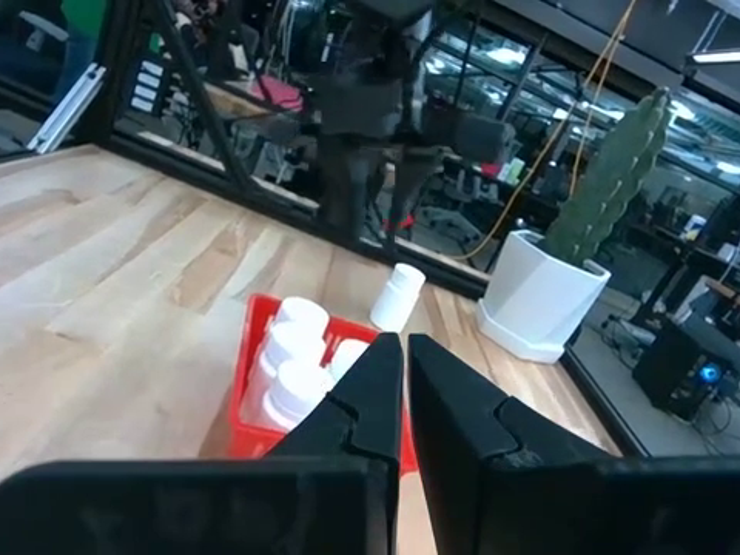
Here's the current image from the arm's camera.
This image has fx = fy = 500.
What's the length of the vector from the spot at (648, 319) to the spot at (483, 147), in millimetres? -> 4143 millimetres.
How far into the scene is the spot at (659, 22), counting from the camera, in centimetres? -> 412.9 centimetres.
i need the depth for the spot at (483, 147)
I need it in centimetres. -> 35.7 centimetres.
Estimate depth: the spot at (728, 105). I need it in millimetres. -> 4089 millimetres.
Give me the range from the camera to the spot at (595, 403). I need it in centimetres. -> 59.8 centimetres.
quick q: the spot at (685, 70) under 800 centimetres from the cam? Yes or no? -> Yes.
